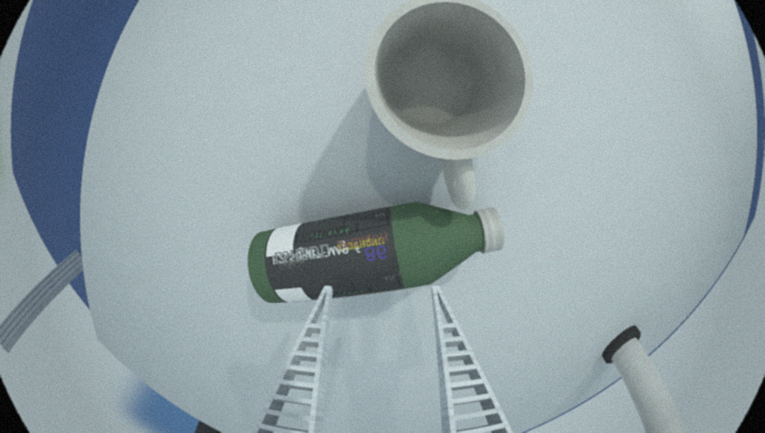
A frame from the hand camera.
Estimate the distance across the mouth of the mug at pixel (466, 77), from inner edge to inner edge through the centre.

6.6 cm

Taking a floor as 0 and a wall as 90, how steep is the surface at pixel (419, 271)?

3 degrees

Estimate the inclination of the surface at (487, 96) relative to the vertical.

6 degrees

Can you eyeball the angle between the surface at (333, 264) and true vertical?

65 degrees

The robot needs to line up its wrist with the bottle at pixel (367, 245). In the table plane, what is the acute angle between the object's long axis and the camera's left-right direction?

12 degrees

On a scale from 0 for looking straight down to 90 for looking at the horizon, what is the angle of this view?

26 degrees

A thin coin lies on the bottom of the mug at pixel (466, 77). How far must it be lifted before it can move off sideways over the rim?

6.4 cm

